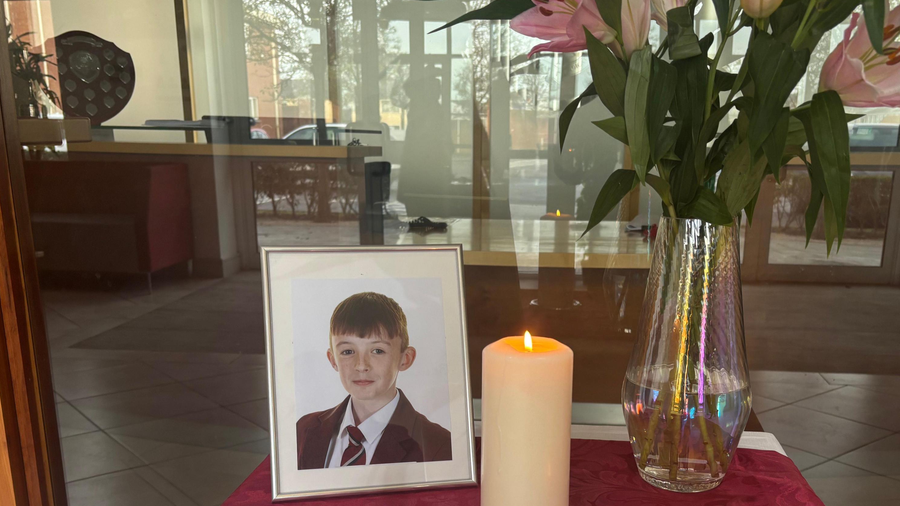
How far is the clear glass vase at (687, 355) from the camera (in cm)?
68.2
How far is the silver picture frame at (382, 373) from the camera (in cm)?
72.2
